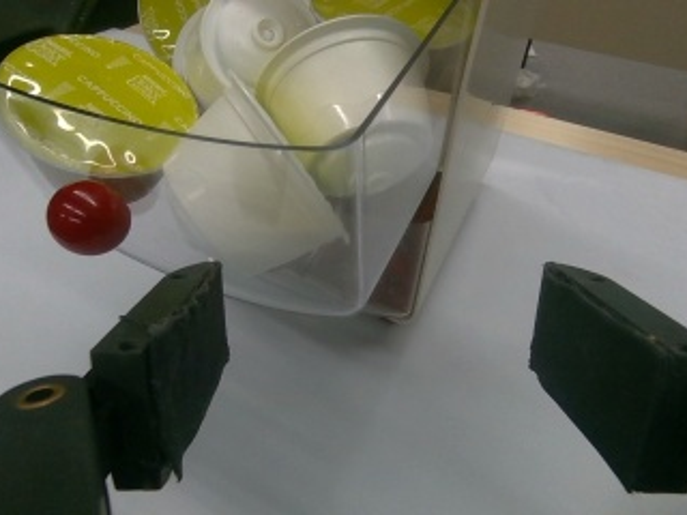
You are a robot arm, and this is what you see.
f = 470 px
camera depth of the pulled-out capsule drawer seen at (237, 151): 0.100 meters
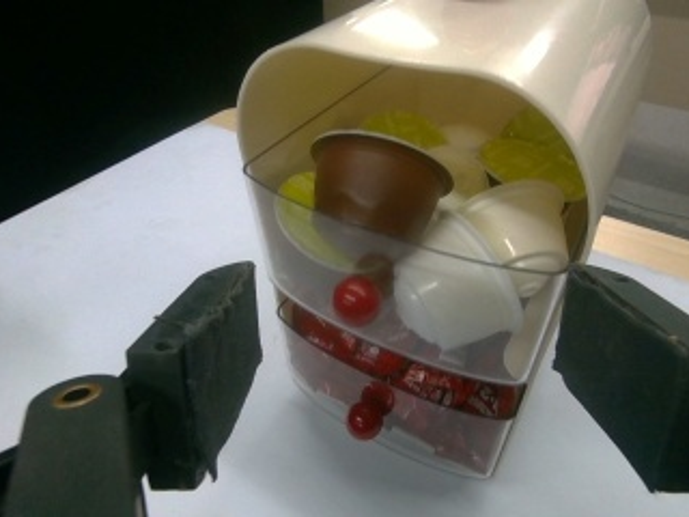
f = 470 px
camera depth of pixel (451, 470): 0.250 meters
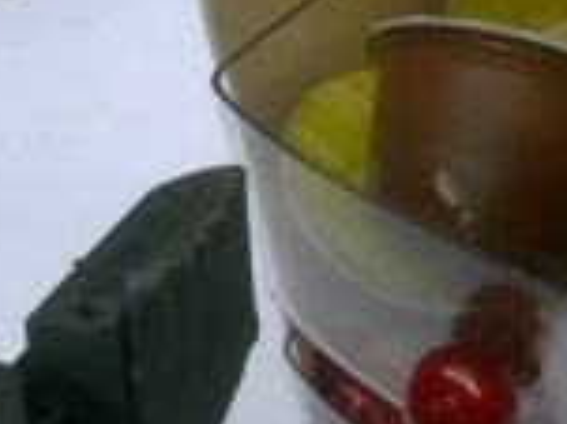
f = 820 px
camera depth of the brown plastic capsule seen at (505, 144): 0.110 meters
